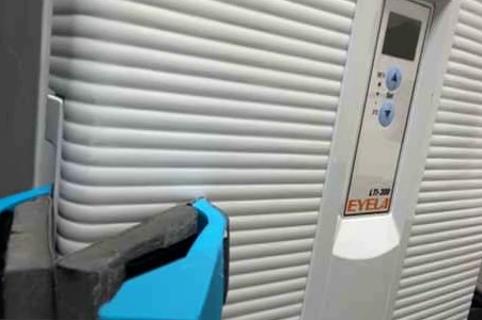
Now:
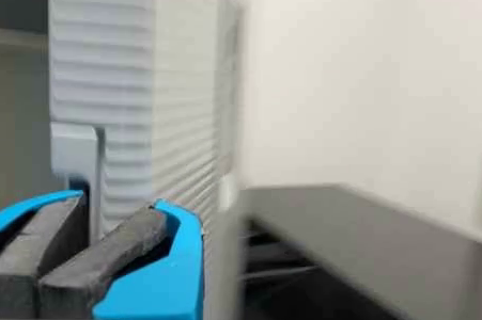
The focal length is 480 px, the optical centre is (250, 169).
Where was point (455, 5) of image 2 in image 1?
out of view
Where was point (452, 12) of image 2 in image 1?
out of view
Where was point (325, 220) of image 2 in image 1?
out of view
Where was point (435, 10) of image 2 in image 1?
out of view
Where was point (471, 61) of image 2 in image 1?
out of view
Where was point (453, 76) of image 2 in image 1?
out of view
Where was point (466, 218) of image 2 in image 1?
out of view
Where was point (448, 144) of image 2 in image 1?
out of view
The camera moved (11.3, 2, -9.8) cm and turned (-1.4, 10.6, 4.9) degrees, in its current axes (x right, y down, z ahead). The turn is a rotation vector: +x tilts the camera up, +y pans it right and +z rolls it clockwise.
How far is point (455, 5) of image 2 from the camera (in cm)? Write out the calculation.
Match in image 1: out of view, so can't triangulate
Estimated depth ≈ 85.9 cm
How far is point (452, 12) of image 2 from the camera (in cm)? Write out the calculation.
Match in image 1: out of view, so can't triangulate
Estimated depth ≈ 86.4 cm
